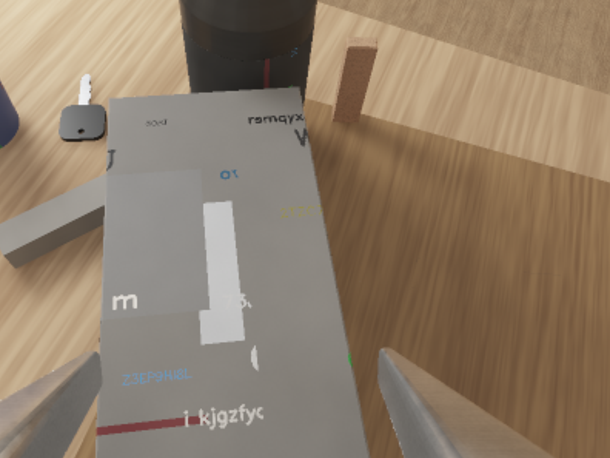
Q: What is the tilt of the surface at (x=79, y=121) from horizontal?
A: 0°.
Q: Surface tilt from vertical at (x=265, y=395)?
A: 90°.
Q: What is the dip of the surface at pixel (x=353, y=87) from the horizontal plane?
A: 90°.
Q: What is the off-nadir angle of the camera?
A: 31°.
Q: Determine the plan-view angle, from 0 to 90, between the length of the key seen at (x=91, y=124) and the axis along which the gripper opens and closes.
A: 85°.
